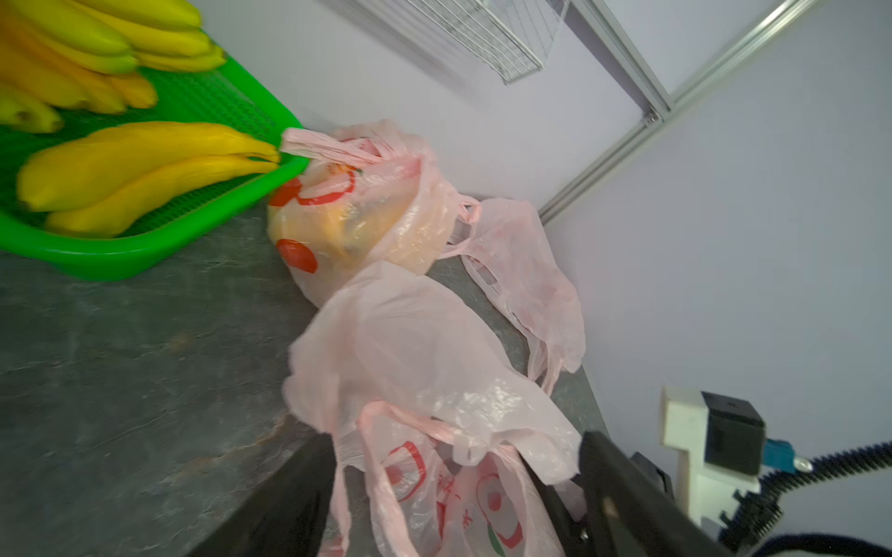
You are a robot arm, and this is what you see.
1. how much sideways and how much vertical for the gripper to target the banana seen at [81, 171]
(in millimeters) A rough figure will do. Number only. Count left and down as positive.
+271, -48
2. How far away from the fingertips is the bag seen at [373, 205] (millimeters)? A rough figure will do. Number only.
311
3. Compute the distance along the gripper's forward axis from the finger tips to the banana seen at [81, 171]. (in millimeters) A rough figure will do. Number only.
175
